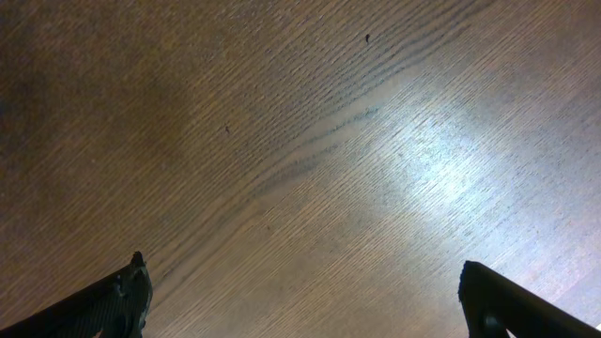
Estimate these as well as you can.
checking depth order, the surface at (53, 75) or the surface at (239, 225) nearer the camera? Reply in plain English.
Answer:
The surface at (53, 75) is closer.
checking depth order, the surface at (512, 206) or the surface at (90, 219) nearer the camera? Reply in plain English.
Answer:
The surface at (90, 219) is closer.
checking depth order, the surface at (575, 202) or the surface at (156, 36) nearer the camera? Reply in plain English.
Answer:
The surface at (156, 36) is closer.
